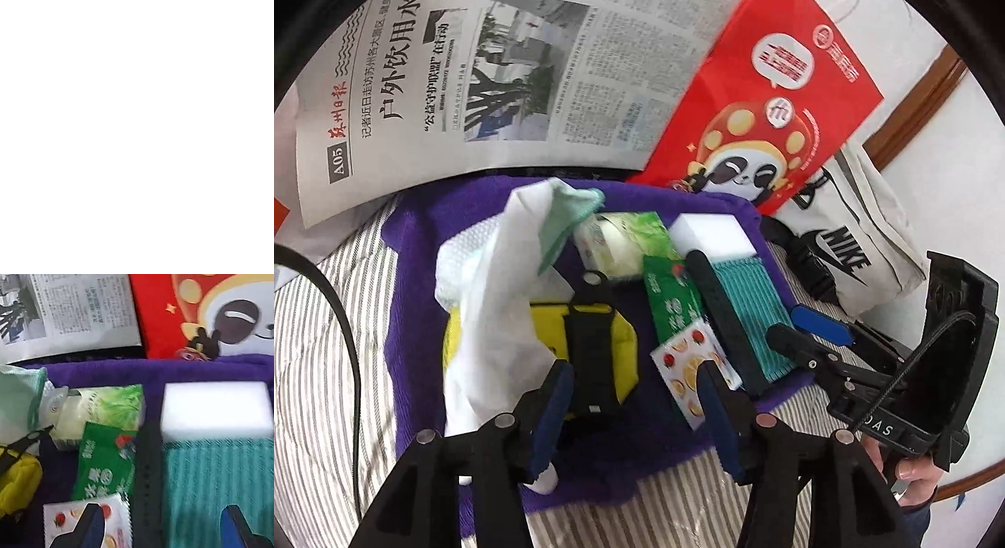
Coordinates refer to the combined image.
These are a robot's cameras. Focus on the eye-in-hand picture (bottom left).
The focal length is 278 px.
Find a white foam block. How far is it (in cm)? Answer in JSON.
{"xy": [217, 410], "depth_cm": 19.6}
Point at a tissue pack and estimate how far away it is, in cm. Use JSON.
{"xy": [103, 404], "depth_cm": 22.4}
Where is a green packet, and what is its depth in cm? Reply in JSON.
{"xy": [106, 467], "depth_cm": 19.5}
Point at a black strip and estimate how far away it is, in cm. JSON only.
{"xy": [148, 493], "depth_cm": 17.4}
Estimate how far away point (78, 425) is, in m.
0.21
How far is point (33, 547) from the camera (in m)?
0.18
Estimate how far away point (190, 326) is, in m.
0.21
